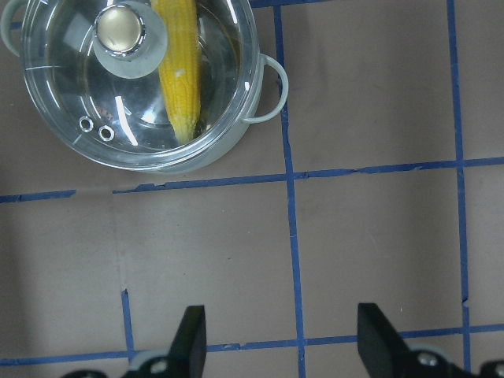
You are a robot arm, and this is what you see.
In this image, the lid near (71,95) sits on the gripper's left.
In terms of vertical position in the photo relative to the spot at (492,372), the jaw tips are further up.
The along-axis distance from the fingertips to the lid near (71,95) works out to 25.8 centimetres.
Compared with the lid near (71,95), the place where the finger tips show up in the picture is lower.
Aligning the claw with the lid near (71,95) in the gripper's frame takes 21.3 centimetres to the left and 13.3 centimetres up.
